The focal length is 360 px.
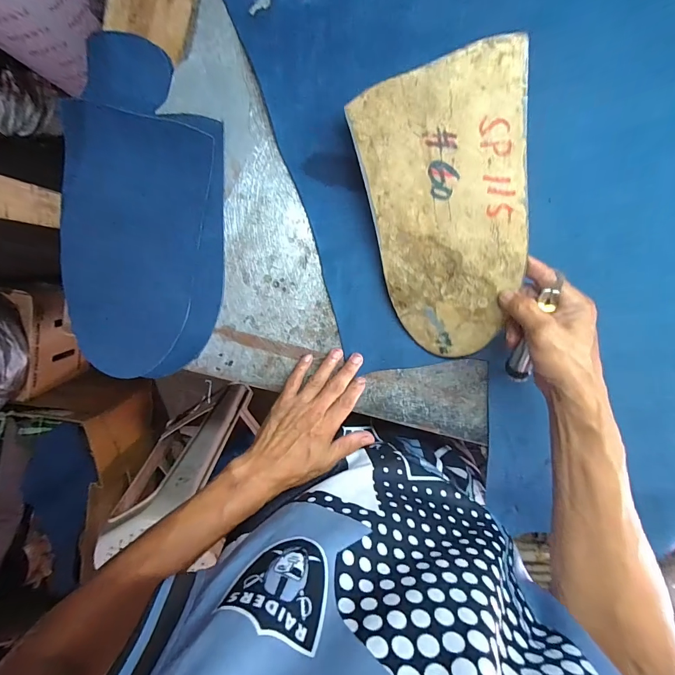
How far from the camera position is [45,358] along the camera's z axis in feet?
3.686

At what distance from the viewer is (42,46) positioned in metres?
0.628

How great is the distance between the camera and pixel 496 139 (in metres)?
0.317

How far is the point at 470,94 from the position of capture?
1.018 ft

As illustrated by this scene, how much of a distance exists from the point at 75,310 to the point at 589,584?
22.83 inches

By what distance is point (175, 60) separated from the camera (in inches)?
15.05

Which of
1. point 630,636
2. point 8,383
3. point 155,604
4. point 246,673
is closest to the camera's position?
point 246,673

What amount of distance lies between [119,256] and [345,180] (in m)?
0.271

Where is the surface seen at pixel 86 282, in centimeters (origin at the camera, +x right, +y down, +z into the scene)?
(-28.3, -6.2, 40.6)

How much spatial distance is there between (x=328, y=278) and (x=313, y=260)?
0.027m

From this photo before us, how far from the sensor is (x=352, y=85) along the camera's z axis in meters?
0.396

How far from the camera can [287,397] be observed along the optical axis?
1.339 ft

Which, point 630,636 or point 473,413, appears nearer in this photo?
point 630,636

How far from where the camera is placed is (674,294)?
0.425 meters

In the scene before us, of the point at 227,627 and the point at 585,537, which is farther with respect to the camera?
the point at 585,537

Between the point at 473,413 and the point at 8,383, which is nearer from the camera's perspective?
the point at 473,413

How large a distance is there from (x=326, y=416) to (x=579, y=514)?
0.250 m

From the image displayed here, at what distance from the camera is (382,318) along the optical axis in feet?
1.402

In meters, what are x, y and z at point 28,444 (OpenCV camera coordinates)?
(-1.034, 0.358, 1.204)

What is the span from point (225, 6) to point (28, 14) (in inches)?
17.03

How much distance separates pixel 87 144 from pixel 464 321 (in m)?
0.445

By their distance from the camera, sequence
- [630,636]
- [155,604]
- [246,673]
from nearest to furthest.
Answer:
1. [246,673]
2. [155,604]
3. [630,636]

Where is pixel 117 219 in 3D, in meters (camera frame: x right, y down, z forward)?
(-0.245, -0.132, 0.402)
